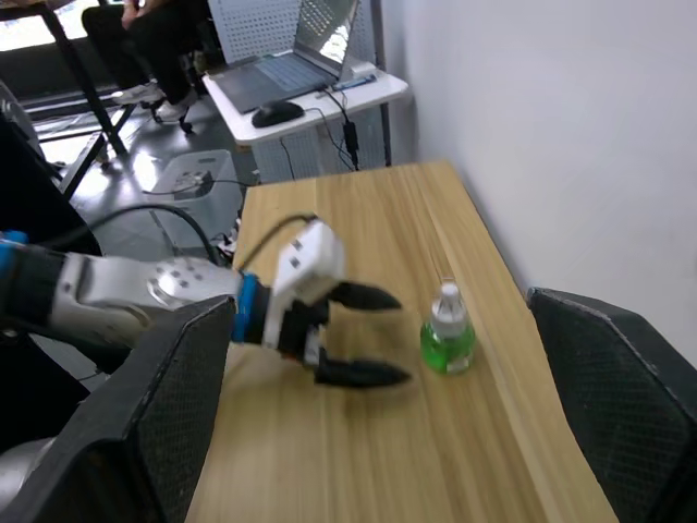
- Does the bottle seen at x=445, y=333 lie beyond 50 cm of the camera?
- nope
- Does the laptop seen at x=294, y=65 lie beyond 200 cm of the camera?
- nope
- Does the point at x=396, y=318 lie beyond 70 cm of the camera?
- nope
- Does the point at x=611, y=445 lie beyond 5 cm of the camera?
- yep
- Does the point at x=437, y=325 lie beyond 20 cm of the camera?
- yep
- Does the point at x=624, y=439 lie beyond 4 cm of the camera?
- yep
